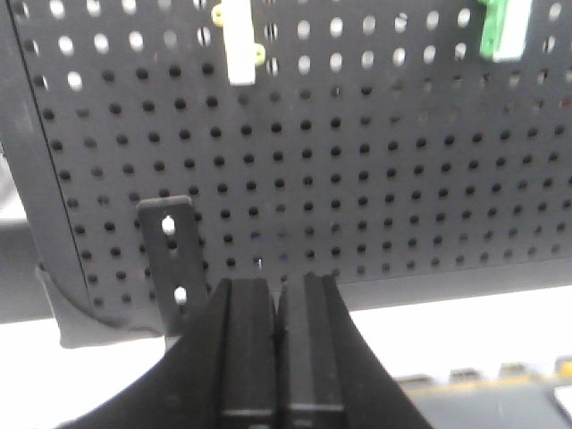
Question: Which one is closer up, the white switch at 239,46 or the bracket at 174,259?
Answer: the white switch

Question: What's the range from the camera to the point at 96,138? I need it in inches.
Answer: 8.8 inches

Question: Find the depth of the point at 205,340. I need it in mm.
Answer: 81 millimeters

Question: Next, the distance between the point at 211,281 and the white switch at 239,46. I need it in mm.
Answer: 138 millimeters

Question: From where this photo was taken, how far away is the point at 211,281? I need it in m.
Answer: 0.265 meters

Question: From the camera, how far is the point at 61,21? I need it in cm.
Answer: 20.1 centimeters

